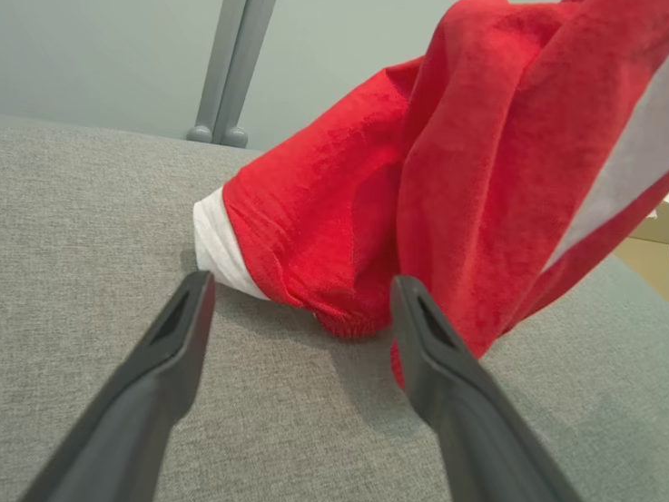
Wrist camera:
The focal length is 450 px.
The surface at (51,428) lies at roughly 6 inches from the camera.
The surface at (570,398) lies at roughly 11 inches from the camera.
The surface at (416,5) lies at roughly 26 inches from the camera.
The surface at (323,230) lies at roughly 9 inches from the camera.
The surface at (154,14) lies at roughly 20 inches from the camera.
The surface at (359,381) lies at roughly 9 inches from the camera.
